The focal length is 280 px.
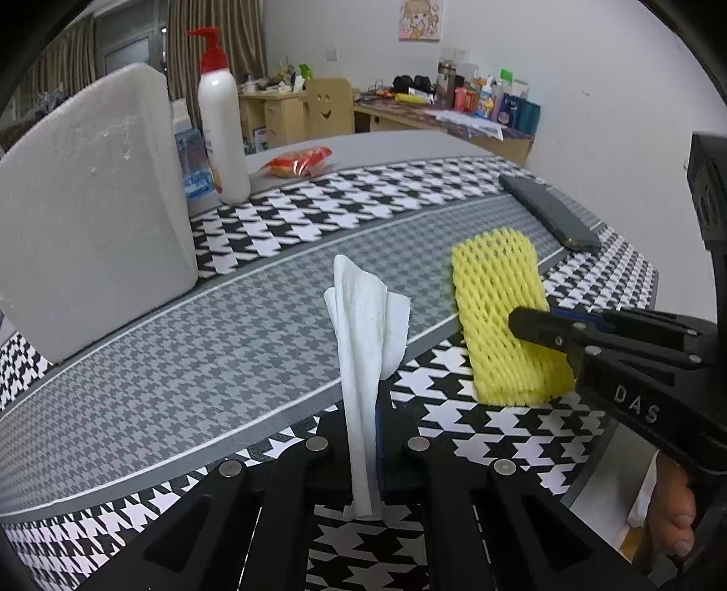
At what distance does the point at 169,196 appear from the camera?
0.13 meters

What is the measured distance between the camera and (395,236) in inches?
8.73

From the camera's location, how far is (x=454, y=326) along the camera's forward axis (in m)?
0.17

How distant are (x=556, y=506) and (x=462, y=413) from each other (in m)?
0.08

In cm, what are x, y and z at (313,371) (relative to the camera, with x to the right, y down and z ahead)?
(-2.7, 2.8, 14.2)

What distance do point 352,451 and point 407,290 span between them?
12.5 centimetres

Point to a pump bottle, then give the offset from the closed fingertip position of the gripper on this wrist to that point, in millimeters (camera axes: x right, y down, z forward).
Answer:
(223, 123), offset (-129, -210, 54)

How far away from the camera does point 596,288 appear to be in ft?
0.66

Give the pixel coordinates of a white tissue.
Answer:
(364, 328)

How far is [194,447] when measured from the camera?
0.11 metres

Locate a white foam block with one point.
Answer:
(91, 205)

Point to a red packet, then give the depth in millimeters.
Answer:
[300, 162], 280 millimeters

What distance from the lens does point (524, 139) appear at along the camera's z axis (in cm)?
71.6

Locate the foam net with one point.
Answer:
(500, 309)

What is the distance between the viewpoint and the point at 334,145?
38.5 cm

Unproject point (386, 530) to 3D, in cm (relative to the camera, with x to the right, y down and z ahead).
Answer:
(0.9, 9.0, 9.3)

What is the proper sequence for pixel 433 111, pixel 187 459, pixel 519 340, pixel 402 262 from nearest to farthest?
pixel 187 459
pixel 519 340
pixel 402 262
pixel 433 111

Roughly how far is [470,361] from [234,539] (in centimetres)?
14.1

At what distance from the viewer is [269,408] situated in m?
0.13

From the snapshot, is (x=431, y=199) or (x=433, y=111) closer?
(x=431, y=199)

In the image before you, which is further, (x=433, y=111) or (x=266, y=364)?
(x=433, y=111)

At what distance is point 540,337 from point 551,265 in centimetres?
13.8
